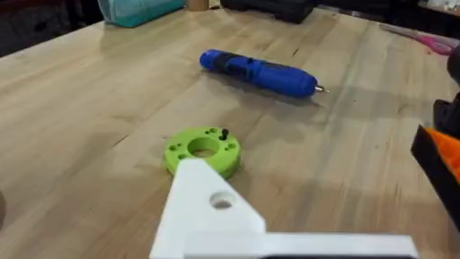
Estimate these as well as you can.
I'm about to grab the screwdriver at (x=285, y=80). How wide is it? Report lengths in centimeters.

4.2 cm

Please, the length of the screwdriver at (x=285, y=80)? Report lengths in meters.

0.223 m

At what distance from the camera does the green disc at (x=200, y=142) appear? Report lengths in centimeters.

40.4 cm

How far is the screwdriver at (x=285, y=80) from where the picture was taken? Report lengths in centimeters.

50.8 cm

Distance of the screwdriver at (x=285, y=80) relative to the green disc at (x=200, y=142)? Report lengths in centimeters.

17.9 cm

